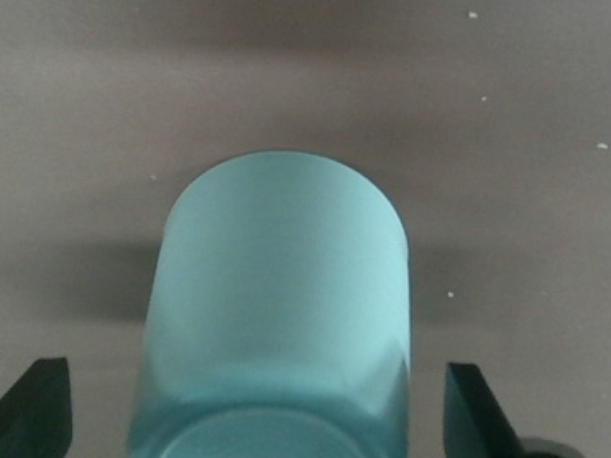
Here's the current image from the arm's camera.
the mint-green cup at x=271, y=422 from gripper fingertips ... 2.2 inches
